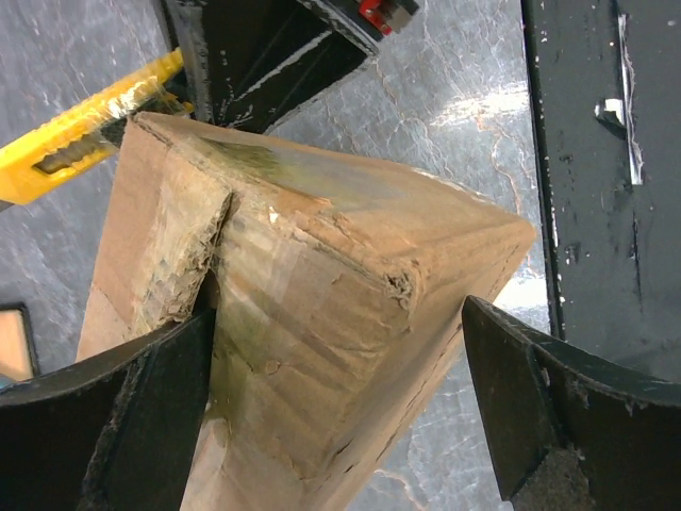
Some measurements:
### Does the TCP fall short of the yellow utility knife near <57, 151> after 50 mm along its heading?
no

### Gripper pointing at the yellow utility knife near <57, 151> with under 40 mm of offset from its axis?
no

